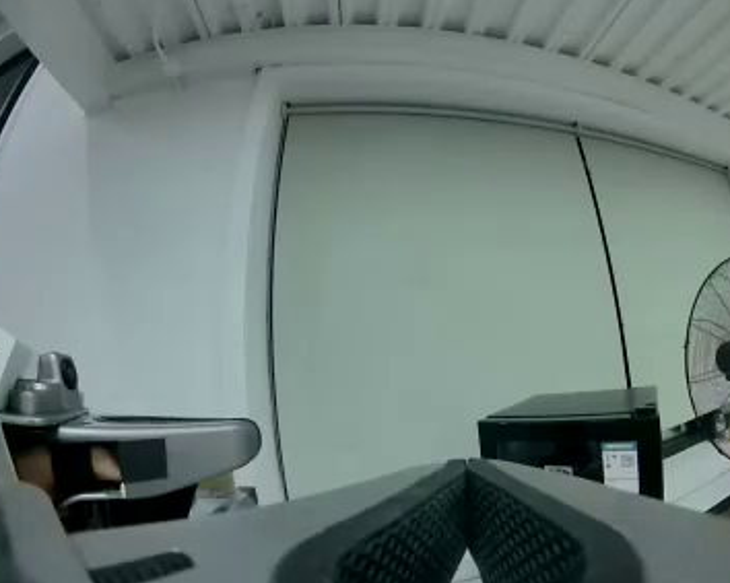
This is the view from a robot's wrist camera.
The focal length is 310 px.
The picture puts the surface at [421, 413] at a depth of 1.3m.
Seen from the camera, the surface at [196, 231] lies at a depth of 1.3m.
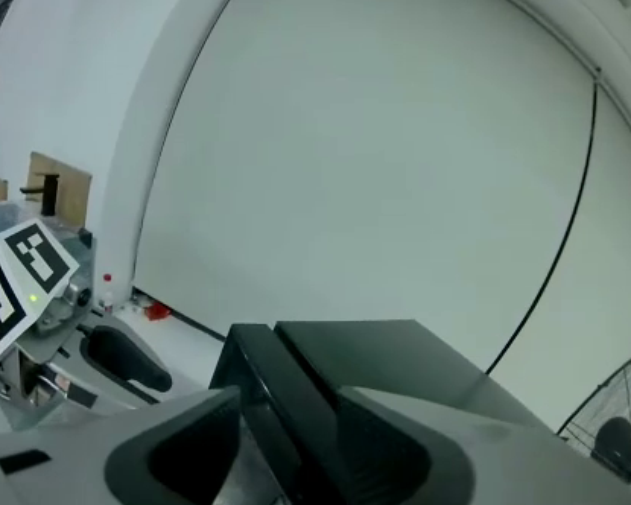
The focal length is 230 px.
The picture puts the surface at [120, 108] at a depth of 0.6m.
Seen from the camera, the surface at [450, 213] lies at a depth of 0.8m.
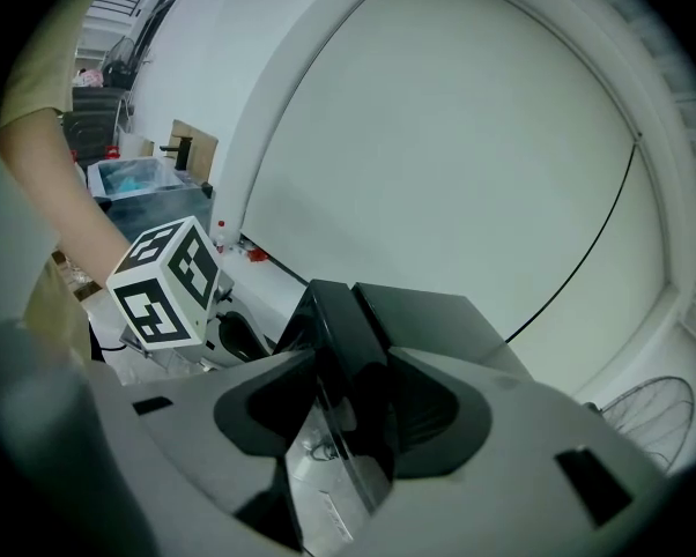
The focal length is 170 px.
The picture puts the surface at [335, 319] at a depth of 0.1m.
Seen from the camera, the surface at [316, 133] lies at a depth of 0.6m.
